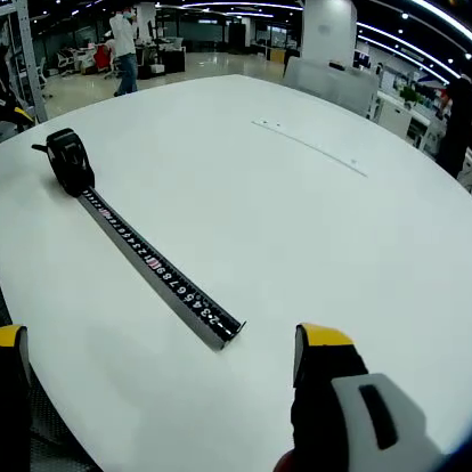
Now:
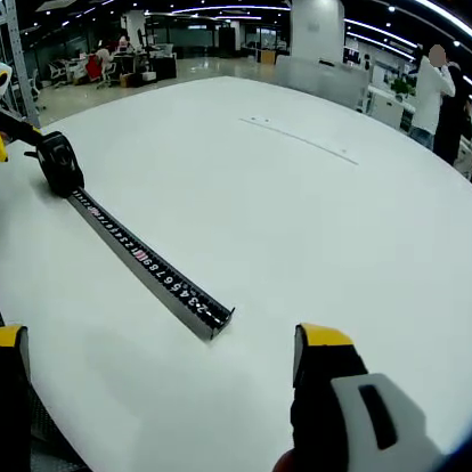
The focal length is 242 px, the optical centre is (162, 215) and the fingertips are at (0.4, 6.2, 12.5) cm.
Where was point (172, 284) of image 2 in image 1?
[185, 294]
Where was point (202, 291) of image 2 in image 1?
[214, 303]
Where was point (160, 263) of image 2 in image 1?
[173, 273]
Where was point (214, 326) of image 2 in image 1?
[226, 338]
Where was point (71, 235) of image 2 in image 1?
[79, 235]
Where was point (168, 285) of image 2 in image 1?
[181, 295]
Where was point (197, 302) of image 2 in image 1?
[210, 314]
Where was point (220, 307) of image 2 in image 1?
[231, 319]
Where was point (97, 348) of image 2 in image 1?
[100, 347]
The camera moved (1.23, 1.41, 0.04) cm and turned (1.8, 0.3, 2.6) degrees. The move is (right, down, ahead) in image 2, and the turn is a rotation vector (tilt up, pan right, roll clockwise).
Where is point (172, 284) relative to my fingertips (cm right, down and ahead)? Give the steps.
Match in image 1: (185, 294)
Lens distortion: small
Without the rotation = (185, 294) rotated by (-1.8, -0.3, -2.6) degrees = (188, 301)
Parallax in y = 301 - 284 = 17 px
Pixels from centre = 301 - 215 = 86 px
Depth = (focal length * move down - pixels from centre * move ahead) / parallax = (242 * 1.41 - 86 * 0.04) / 17 = (341.22 - 3.44) / 17 = 337.78 / 17 = 19.9 cm
Right of the camera = (x - centre x) * depth / focal length = (172 - 162) * 19.9 / 242 = 0.8 cm
Down from the camera = (y - centre y) * depth / focal length = (284 - 215) * 19.9 / 242 = 5.7 cm
From the fingertips = (right, down, depth) - fingertips = (0.8, 5.7, 19.9) - (0.4, 6.2, 12.5) = (0.4, -0.5, 7.4) cm
Is that point where the fingertips would close? no
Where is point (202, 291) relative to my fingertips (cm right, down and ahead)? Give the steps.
Match in image 1: (214, 303)
Lens distortion: too large to triangulate
Estimated depth ≈ 18.6 cm
Right of the camera ≈ 3.2 cm
Down from the camera ≈ 6.1 cm
From the fingertips = (right, down, depth) - fingertips = (3.2, 6.1, 18.6) - (0.4, 6.2, 12.5) = (2.8, -0.1, 6.1) cm
Is that point where the fingertips would close? no
